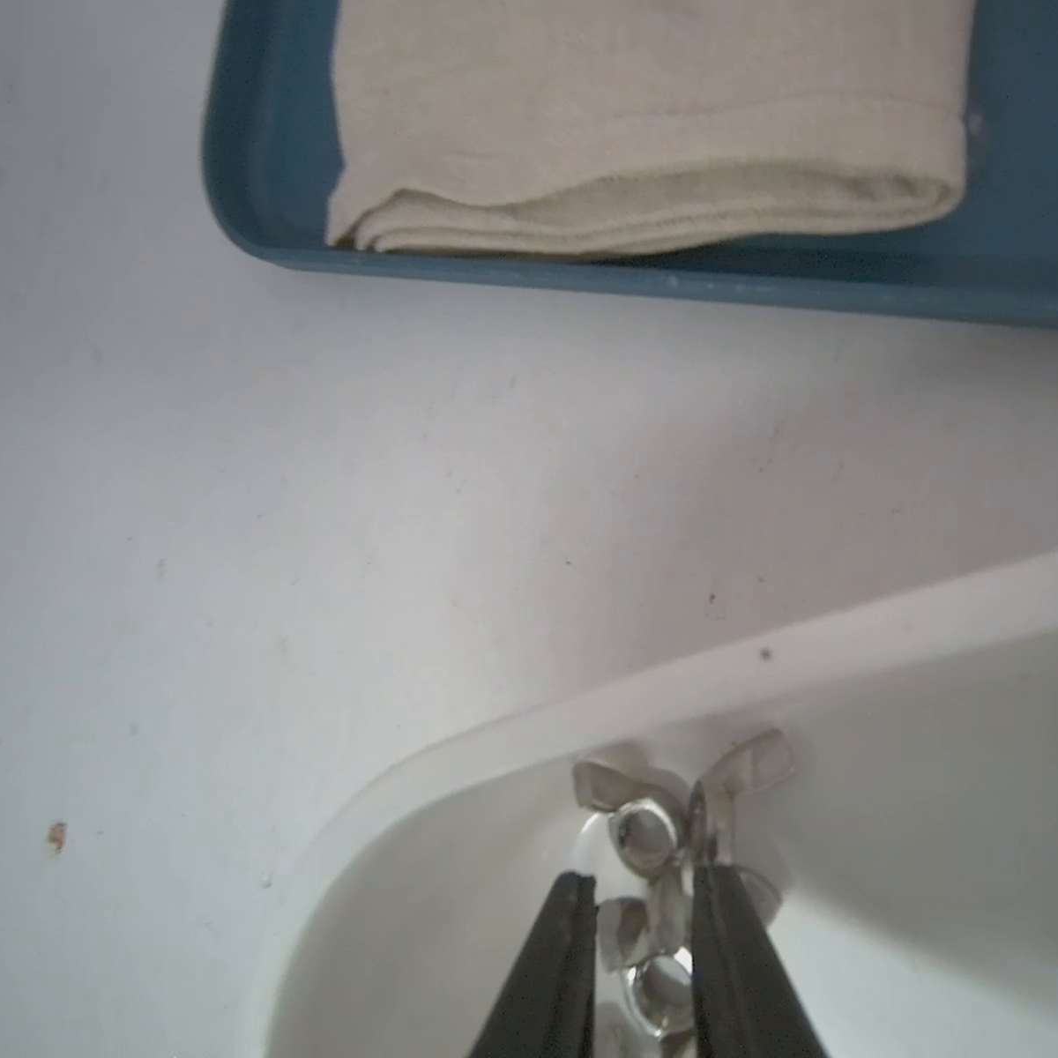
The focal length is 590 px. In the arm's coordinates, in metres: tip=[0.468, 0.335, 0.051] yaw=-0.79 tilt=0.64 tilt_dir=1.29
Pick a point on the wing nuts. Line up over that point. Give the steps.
Wing nuts: pixel (641, 839)
Going straight down, the gripper lands at: (646, 833)
Gap right in the image: about -0.001 m
Gap up in the image: about -0.001 m
Image right, in the arm's axes = (cos(yaw), sin(yaw)) = (cos(-0.79), sin(-0.79)) = (0.704, -0.710)
Image up, in the arm's axes = (-sin(yaw), cos(yaw)) = (0.710, 0.704)
Move = gap right * image right + gap up * image up = -0.001 * (0.704, -0.710) + (-0.001) * (0.710, 0.704) = (-0.001, 0.000) m
Goal = tip + move = (0.468, 0.335) + (-0.001, 0.000) = (0.467, 0.335) m
Length of the move = sqrt((-0.001)^2 + 0.000^2) = 0.001 m
Lined up before moving (within 0.02 m)? 0.001 < 0.02, so yes
